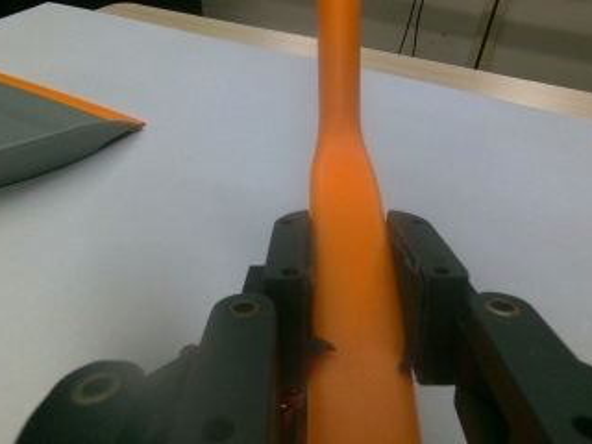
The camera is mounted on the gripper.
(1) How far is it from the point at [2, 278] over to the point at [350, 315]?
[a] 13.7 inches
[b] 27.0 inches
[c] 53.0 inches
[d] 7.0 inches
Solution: d
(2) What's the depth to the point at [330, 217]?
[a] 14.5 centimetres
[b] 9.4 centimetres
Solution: b
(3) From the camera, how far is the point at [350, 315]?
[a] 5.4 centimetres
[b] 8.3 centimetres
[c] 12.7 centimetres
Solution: b
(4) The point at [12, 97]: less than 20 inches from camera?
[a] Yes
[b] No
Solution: a
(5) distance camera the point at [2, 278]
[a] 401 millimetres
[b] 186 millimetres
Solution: b
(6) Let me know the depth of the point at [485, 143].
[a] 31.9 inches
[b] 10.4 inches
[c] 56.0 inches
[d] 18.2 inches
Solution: b
